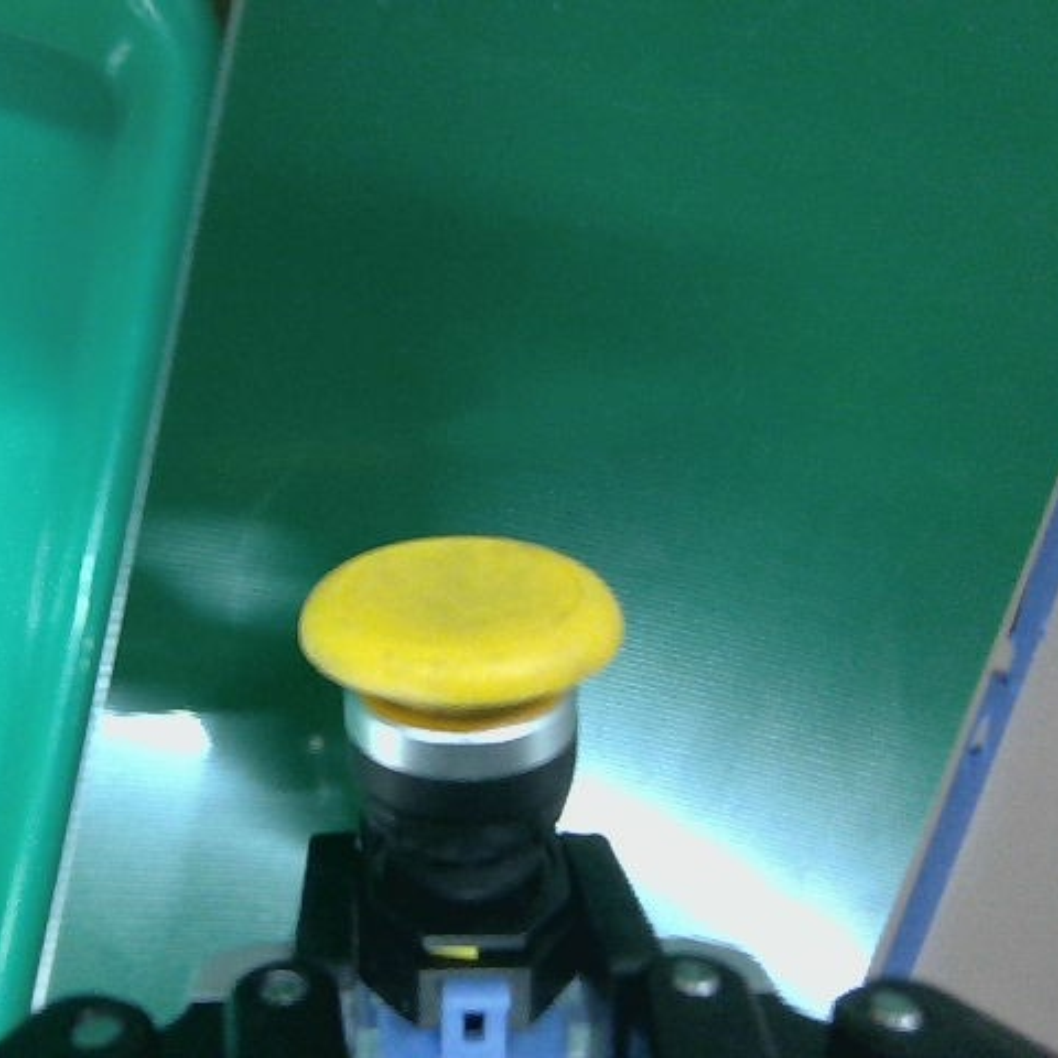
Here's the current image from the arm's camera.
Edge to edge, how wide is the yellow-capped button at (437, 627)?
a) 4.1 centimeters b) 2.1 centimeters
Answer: a
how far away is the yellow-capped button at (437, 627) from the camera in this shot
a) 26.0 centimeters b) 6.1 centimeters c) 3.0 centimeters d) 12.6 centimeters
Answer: d
